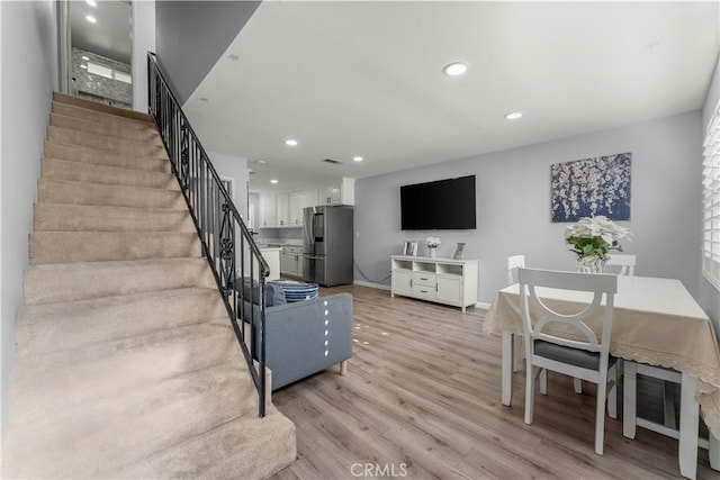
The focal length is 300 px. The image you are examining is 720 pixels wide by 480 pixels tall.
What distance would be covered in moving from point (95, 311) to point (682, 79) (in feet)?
14.1

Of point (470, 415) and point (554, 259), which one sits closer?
point (470, 415)

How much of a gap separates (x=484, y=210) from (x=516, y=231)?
57 centimetres

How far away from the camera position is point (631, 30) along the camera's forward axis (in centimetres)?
176

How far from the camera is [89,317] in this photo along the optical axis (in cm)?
153

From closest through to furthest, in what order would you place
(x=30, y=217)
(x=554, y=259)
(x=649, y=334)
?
(x=649, y=334), (x=30, y=217), (x=554, y=259)

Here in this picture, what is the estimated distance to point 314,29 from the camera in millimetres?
1801

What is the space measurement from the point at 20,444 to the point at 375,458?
1.44 m

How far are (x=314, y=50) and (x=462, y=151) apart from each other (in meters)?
3.05

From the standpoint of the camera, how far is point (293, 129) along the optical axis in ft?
11.6

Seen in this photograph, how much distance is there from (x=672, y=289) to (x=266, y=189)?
798 centimetres

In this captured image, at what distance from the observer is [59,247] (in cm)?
183

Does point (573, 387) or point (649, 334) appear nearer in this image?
point (649, 334)

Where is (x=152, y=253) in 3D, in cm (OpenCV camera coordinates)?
(-148, 10, 211)

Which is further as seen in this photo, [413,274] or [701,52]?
[413,274]

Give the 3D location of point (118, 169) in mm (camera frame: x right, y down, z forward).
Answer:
(-2073, -609, 2553)

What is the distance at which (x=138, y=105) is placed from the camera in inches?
172

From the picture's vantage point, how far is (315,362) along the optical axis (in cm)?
224

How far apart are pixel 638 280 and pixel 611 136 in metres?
2.05

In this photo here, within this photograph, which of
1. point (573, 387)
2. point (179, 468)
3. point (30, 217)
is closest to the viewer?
point (179, 468)

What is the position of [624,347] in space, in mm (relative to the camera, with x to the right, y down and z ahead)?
(1349, 550, 1514)

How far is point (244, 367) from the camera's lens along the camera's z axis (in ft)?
5.58

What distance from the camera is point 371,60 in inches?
82.7
